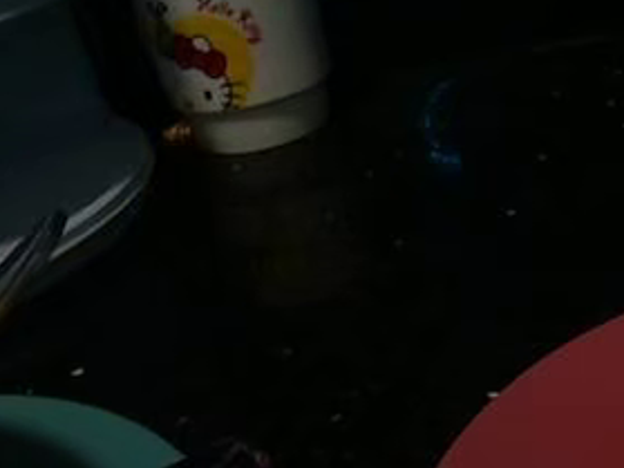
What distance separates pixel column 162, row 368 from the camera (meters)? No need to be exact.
0.30 m
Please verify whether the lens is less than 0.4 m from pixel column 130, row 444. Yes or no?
yes
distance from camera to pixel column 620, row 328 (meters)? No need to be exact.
0.22 m
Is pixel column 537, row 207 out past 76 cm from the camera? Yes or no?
no
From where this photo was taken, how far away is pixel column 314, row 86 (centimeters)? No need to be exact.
45 cm
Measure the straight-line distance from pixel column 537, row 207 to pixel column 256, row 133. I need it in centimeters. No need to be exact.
16 cm
